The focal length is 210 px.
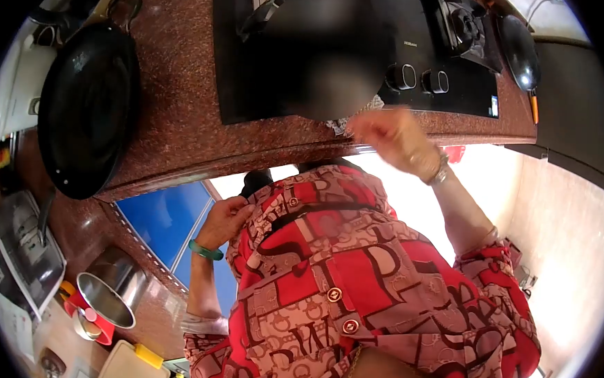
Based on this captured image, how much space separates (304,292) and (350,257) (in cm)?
5.0

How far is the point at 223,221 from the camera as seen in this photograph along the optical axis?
0.326 m

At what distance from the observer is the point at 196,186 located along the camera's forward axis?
1.007 meters

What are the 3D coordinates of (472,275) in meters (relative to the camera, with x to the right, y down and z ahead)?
(0.212, 0.104, 0.184)

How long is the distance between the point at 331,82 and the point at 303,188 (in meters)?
0.180

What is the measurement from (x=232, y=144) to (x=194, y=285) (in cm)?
24.5

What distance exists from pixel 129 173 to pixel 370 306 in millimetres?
442

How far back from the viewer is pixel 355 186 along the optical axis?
0.330 meters

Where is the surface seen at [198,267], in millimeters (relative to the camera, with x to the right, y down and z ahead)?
(-164, 123, 293)

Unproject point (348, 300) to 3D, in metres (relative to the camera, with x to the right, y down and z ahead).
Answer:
(0.038, 0.089, 0.152)

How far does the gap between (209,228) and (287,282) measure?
196 millimetres

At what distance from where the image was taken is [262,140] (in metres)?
0.357

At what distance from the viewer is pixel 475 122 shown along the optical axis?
0.420 metres

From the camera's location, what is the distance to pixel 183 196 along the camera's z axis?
103.2 cm

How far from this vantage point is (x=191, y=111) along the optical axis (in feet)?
1.039

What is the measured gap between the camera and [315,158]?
39.1cm

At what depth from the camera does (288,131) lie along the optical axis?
36.2 cm
